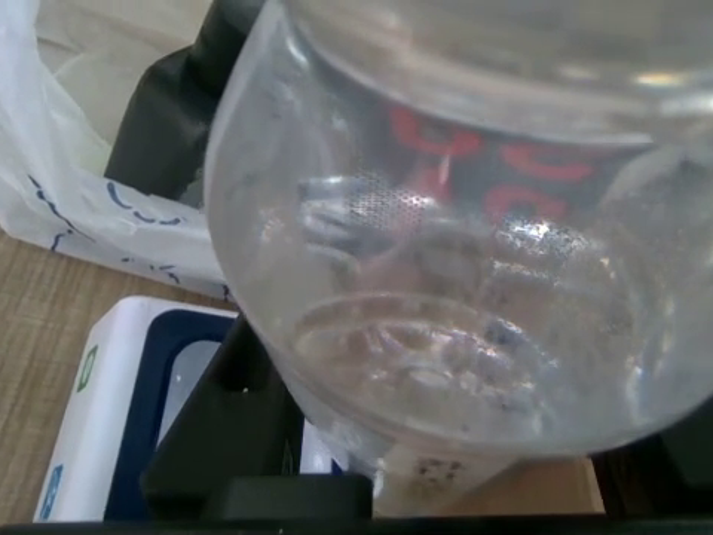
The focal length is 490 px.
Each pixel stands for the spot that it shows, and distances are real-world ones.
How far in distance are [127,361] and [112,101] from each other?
0.17m

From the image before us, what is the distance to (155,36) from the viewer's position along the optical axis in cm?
33.0

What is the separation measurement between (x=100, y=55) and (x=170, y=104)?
5.03 inches

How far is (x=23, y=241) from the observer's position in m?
0.26

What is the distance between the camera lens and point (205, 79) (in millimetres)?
219

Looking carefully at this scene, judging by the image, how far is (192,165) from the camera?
0.24 meters

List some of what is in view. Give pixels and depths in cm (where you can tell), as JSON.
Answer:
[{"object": "scanner", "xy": [137, 416], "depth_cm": 21.5}, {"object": "bottle", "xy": [510, 254]}]

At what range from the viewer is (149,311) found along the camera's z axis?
23.5cm

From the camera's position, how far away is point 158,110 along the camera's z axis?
221 millimetres

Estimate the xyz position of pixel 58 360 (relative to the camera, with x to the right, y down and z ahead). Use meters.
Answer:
(-0.144, 0.045, 0.244)

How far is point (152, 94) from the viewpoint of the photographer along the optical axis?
0.22 m

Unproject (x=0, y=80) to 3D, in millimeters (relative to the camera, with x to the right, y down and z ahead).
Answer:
(-105, -55, 150)

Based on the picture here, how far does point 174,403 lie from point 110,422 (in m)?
0.03

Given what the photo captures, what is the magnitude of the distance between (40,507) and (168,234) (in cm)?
12.7

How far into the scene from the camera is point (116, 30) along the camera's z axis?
31.9 cm

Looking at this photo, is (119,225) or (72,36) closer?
(119,225)
